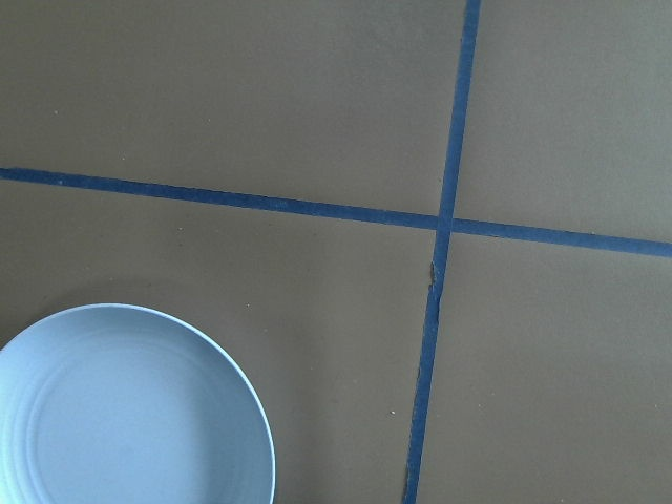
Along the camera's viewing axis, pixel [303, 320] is 36.0 centimetres out.
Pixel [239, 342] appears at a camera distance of 36.3 centimetres.
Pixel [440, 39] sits 35.0 centimetres from the camera.
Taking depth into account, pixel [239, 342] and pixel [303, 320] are 5.1 centimetres apart.
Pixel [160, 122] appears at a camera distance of 36.2 centimetres.
